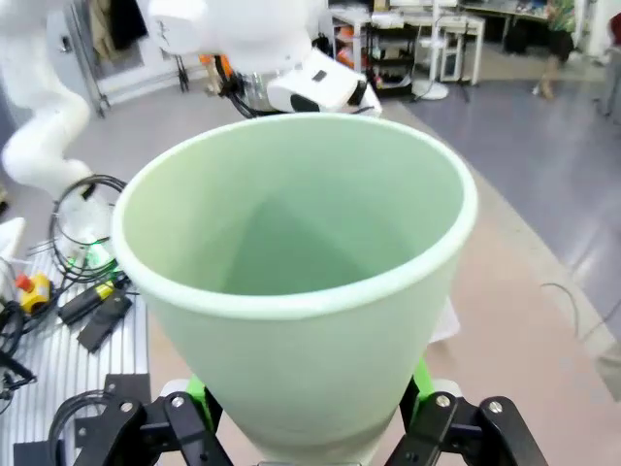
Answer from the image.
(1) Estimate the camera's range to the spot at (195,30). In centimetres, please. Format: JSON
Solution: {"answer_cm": 26.8}
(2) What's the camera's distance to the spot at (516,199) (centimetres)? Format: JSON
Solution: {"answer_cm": 186.9}
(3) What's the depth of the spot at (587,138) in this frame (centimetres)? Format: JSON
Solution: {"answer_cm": 234.8}
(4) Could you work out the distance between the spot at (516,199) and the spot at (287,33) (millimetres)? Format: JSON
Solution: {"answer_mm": 2037}
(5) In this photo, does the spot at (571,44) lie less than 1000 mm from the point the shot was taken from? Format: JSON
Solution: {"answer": false}
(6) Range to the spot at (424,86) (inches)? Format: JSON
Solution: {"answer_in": 110.8}
